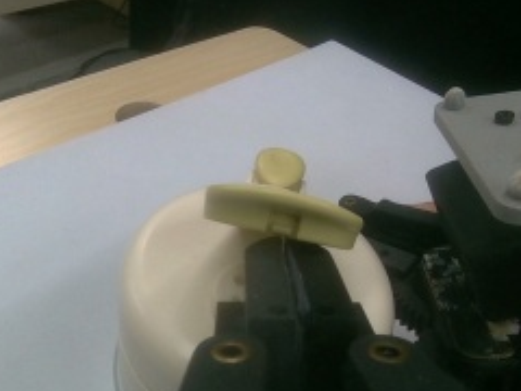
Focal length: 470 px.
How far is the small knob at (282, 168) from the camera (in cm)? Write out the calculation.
Physical span ≈ 1.9 cm
Opposite edges: (254, 162), (305, 173)
Span in pixels = √((305 - 254)² + (173 - 162)²) = 52 px
Distance from the camera = focal length × physical span / span in pixels = 470 × 1.9 / 52 = 17.2 cm
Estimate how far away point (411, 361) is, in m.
0.069
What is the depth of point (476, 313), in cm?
13.6
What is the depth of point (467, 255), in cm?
11.4
